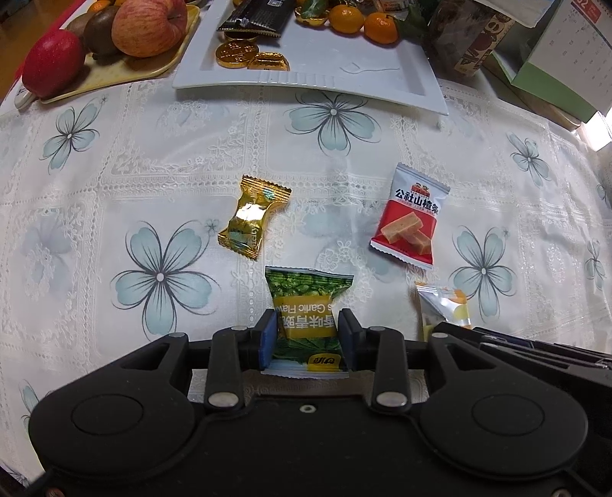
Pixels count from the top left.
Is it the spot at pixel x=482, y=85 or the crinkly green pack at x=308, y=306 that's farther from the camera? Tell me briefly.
That would be the spot at pixel x=482, y=85.
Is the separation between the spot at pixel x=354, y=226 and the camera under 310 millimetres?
Yep
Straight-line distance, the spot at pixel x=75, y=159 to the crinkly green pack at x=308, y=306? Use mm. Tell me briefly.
roughly 234 millimetres
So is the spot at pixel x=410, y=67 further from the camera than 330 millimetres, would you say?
Nope
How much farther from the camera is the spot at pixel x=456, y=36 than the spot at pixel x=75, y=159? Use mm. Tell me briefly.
36 millimetres, approximately.
